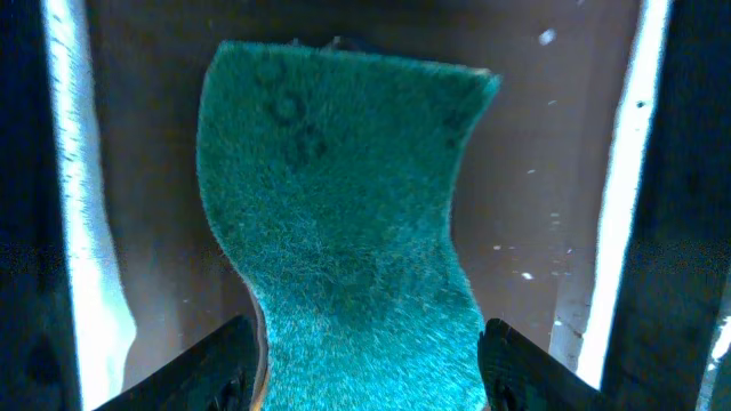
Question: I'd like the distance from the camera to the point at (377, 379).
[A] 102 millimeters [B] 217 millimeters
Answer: A

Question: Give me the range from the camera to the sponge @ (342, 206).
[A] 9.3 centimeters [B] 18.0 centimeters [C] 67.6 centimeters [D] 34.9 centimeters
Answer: A

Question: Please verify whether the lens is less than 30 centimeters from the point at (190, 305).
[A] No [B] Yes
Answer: B

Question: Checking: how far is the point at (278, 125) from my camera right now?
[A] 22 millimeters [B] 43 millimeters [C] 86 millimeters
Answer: C

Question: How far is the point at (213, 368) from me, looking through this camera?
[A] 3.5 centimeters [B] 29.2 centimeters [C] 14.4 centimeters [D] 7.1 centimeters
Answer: D

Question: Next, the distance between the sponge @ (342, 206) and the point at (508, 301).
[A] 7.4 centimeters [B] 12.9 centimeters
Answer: A

